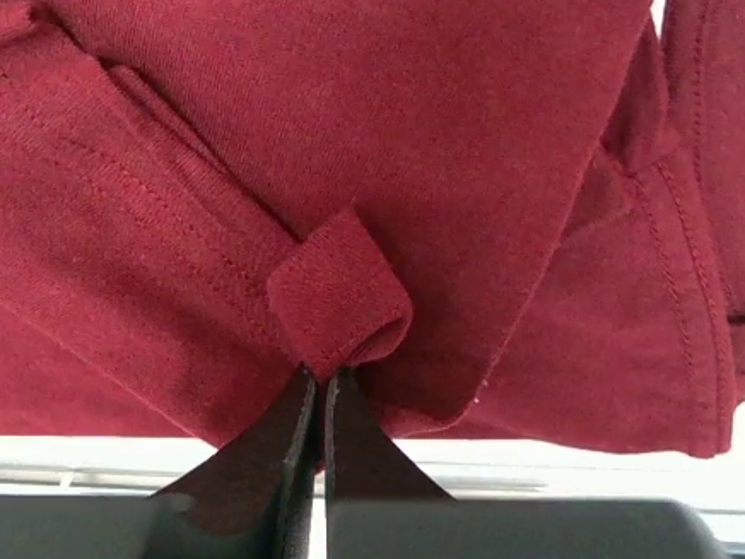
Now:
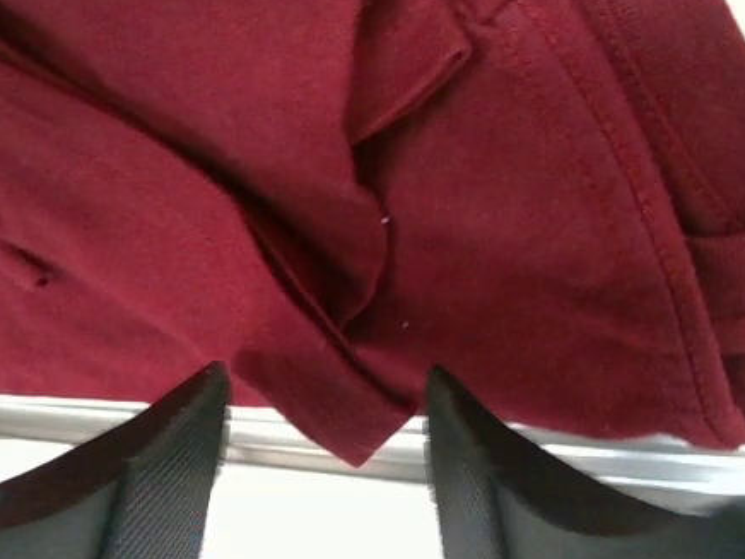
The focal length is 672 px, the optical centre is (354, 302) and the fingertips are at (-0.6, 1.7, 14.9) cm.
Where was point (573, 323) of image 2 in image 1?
[625, 381]
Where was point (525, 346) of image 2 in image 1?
[580, 387]
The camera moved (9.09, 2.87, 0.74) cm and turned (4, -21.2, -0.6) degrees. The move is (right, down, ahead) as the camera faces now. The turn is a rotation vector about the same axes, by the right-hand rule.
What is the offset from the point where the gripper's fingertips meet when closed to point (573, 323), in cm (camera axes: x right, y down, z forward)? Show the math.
Match in image 1: (625, 381)
Lens distortion: small
Without the rotation = (625, 381) rotated by (-4, 21.2, 0.6) degrees = (990, 463)
Shift in x = 990 − 573 = 417 px
Pixels from centre = 990 − 354 = 636 px
Depth = (focal length × move right − pixels from centre × move ahead) ÷ shift = (672 × 9.09 − 636 × 0.74) ÷ 417 = (6108.48 − 470.64) ÷ 417 = 5637.84 ÷ 417 = 13.5 cm
Right of the camera = (x − centre x) × depth ÷ focal length = (573 − 354) × 13.5 ÷ 672 = 4.4 cm
Down from the camera = (y − centre y) × depth ÷ focal length = (323 − 302) × 13.5 ÷ 672 = 0.4 cm
From the fingertips = (right, down, depth) − fingertips = (4.4, 0.4, 13.5) − (-0.6, 1.7, 14.9) = (5.0, -1.3, -1.4) cm
Would the fingertips close on that exact spot? no
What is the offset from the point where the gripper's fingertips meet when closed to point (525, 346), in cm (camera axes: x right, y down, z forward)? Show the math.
Match in image 1: (580, 387)
Lens distortion: small
Without the rotation = (580, 387) rotated by (-4, 21.2, 0.6) degrees = (918, 466)
Shift in x = 918 − 525 = 393 px
Pixels from centre = 918 − 354 = 564 px
Depth = (focal length × move right − pixels from centre × move ahead) ÷ shift = (672 × 9.09 − 564 × 0.74) ÷ 393 = (6108.48 − 417.36) ÷ 393 = 5691.12 ÷ 393 = 14.5 cm
Right of the camera = (x − centre x) × depth ÷ focal length = (525 − 354) × 14.5 ÷ 672 = 3.7 cm
Down from the camera = (y − centre y) × depth ÷ focal length = (346 − 302) × 14.5 ÷ 672 = 0.9 cm
From the fingertips = (right, down, depth) − fingertips = (3.7, 0.9, 14.5) − (-0.6, 1.7, 14.9) = (4.3, -0.8, -0.4) cm
Would the fingertips close on that exact spot? maybe
